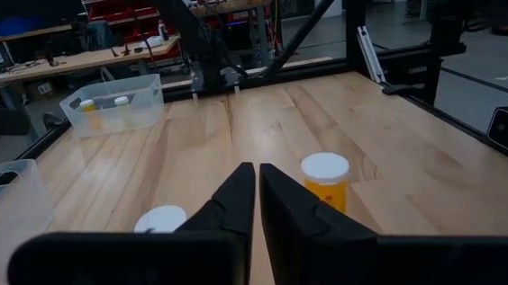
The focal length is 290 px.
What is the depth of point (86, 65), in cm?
207.6
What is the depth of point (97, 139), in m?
0.60
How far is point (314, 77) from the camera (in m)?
0.74
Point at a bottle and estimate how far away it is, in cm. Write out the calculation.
Location: (325, 180)
Edges: (303, 181), (347, 183)
Span in the image = √((347 − 303)² + (183 − 181)²) = 44 px
Actual span ≈ 4.1 cm
Depth = focal length × actual span ÷ span in the image = 290 × 4.1 ÷ 44 = 27.0 cm
